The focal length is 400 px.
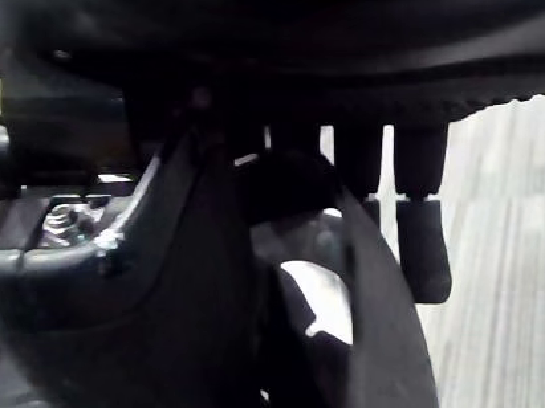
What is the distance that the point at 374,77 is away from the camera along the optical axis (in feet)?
0.198

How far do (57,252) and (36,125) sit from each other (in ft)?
0.071

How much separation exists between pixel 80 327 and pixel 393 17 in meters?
0.057

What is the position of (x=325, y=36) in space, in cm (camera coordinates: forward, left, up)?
(5.5, -0.7, 2.3)

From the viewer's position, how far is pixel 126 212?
49 mm

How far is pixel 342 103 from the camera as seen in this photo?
66 mm

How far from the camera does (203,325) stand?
0.204 ft

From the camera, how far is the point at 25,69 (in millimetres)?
62

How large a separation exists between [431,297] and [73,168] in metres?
0.097

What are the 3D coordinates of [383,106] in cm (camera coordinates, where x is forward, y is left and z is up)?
(6.7, -1.9, 1.7)

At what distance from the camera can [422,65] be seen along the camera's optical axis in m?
0.058

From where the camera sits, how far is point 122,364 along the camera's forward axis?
5.6 centimetres

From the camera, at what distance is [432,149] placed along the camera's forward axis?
0.347 feet

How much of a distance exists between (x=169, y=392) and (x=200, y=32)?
0.172 feet

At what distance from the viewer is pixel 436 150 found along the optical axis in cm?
10.7

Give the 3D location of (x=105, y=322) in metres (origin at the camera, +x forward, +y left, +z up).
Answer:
(0.051, 0.020, -0.015)
